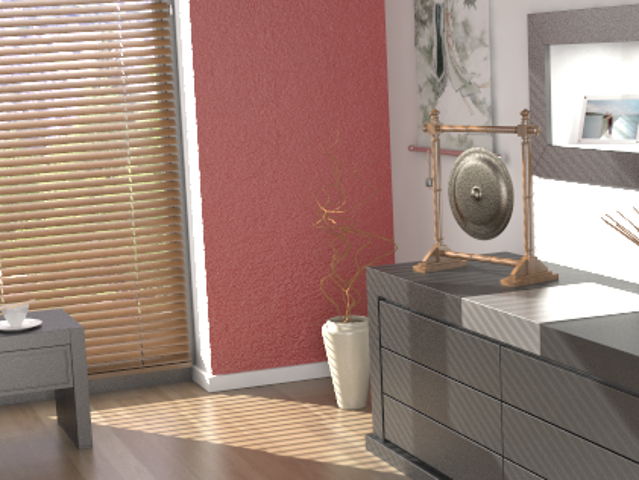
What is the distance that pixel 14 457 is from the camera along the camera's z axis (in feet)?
14.7

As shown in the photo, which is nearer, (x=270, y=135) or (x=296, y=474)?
(x=296, y=474)

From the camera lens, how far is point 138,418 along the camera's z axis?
4916 mm

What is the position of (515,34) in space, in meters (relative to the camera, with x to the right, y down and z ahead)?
(0.63, -0.66, 4.47)

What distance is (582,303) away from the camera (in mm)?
3611

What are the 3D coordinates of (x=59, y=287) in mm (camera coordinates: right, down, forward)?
(-1009, 186, 5172)

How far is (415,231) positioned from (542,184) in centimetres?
98

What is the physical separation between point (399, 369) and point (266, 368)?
126 cm

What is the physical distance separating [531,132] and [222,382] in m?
1.90

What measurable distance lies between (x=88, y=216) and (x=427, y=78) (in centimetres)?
140

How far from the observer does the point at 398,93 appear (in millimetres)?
5324

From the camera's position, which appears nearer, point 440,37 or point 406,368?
point 406,368

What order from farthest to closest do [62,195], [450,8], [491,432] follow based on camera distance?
1. [62,195]
2. [450,8]
3. [491,432]

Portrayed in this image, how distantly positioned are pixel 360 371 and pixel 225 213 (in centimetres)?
83

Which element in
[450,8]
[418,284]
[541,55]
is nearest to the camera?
[418,284]

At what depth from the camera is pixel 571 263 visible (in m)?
4.29

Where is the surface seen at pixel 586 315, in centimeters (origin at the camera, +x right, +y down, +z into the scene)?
(66, 19, 346)

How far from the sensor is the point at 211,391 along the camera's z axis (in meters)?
5.26

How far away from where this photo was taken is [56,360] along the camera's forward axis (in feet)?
14.7

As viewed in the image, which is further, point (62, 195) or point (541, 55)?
point (62, 195)

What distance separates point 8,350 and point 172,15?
5.17ft

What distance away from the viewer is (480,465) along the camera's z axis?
3751mm

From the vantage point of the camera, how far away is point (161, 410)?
5.01 meters
